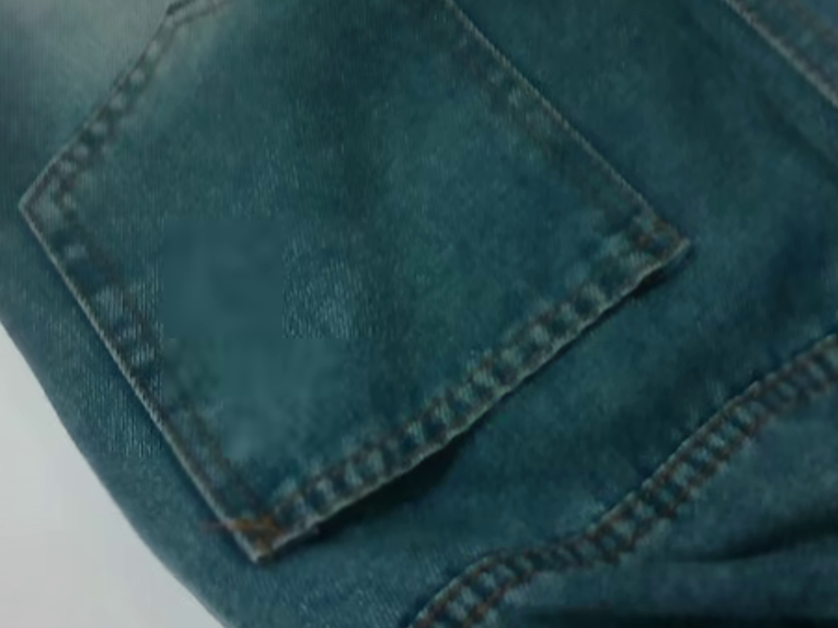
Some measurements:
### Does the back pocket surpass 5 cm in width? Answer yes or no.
yes

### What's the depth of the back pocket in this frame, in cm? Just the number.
25.8

